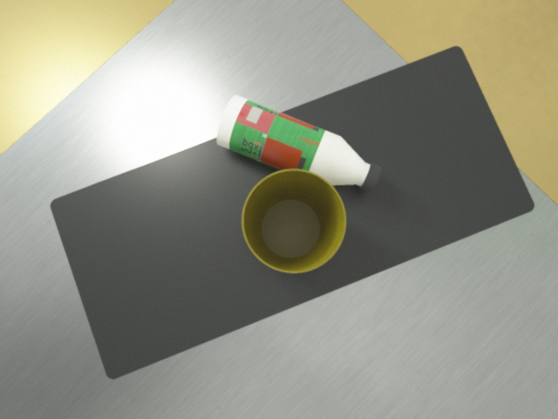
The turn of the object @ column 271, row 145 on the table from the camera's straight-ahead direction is 67 deg.
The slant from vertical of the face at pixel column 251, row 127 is 79 deg.
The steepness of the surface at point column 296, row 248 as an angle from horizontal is 0 deg.
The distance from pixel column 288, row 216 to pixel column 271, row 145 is 0.090 m.
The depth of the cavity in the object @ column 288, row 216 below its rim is 0.107 m.
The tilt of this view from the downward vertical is 7 deg.
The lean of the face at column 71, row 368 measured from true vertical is 90 deg.
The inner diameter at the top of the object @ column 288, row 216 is 0.092 m.
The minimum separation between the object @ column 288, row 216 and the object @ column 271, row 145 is 0.012 m.
